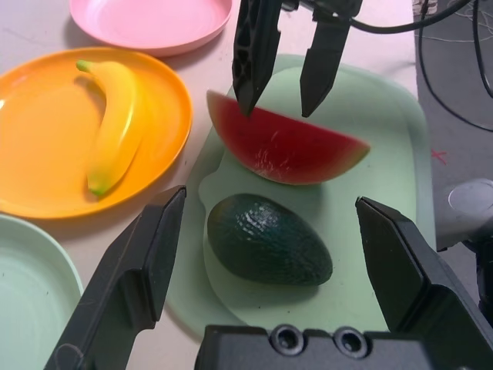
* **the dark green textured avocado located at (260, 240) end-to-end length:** 9.5 cm
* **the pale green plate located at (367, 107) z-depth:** 34.1 cm
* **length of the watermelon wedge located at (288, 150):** 10.7 cm
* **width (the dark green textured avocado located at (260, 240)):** 5.2 cm
